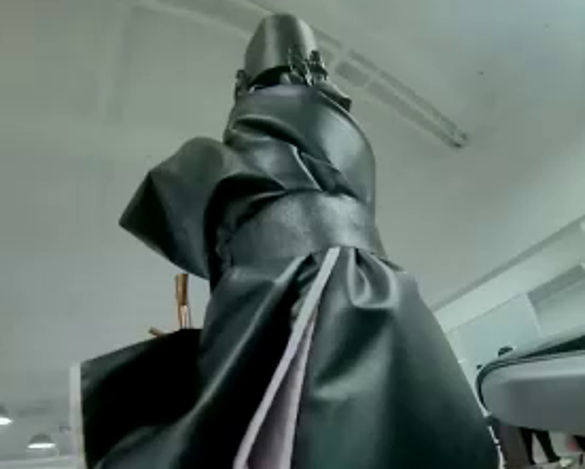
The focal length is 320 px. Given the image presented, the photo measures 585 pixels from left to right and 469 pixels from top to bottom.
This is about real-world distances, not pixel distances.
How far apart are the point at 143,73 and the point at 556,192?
3.211 meters

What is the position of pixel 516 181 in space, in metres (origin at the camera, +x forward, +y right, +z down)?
(2.426, 1.893, -0.571)

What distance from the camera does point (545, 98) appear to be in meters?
2.276

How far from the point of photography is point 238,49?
89.12 inches

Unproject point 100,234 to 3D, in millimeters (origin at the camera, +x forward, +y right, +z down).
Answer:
(3271, -1968, -77)

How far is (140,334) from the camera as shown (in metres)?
4.593

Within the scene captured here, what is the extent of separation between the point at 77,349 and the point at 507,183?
584.2 cm

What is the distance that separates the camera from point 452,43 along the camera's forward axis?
2.202 metres

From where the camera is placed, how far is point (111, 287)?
3.831m

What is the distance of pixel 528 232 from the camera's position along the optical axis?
7.377 feet

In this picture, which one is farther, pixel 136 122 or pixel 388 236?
pixel 388 236

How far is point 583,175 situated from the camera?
193.5 centimetres

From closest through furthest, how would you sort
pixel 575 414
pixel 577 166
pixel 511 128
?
pixel 575 414, pixel 577 166, pixel 511 128

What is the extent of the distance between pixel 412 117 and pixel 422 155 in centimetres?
61.4

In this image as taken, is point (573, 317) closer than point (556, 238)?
No

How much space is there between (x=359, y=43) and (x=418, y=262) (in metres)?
2.085

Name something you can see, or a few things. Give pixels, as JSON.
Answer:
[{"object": "folded umbrella", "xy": [312, 417]}]

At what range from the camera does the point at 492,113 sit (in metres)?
2.711
